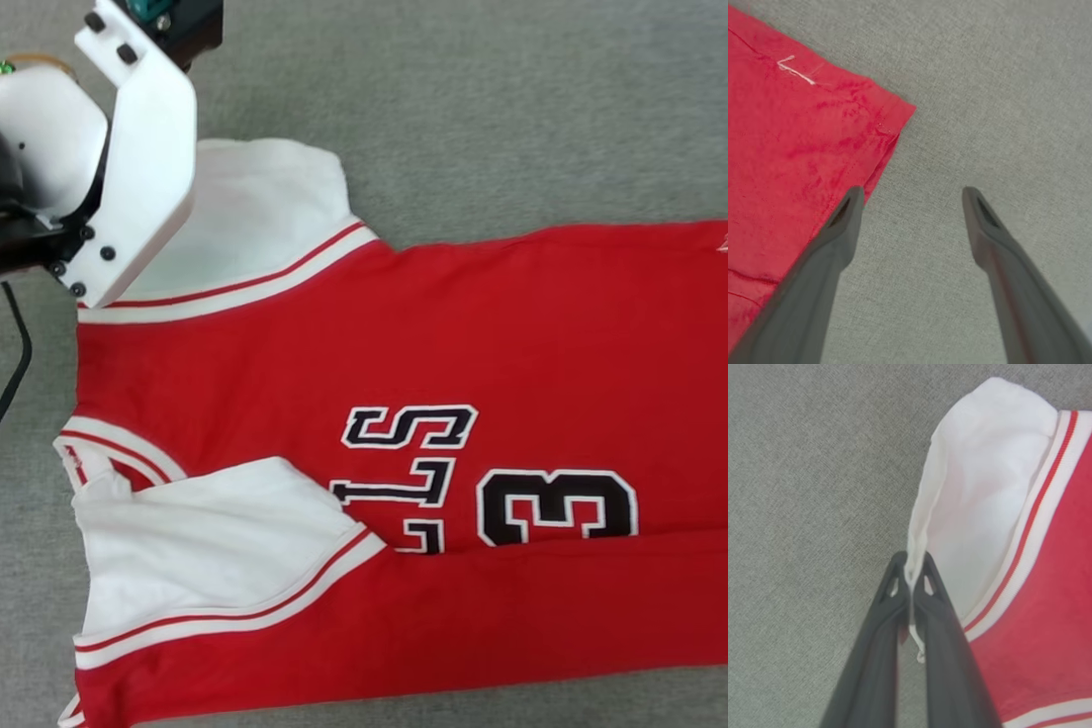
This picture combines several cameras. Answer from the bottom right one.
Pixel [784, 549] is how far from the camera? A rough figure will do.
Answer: 199mm
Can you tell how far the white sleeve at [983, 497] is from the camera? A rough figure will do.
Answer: 157mm
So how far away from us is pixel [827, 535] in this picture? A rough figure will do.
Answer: 190mm
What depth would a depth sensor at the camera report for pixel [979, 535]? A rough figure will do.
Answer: 162mm
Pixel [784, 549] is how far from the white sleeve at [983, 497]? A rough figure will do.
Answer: 140mm
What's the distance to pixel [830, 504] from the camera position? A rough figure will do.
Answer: 187mm
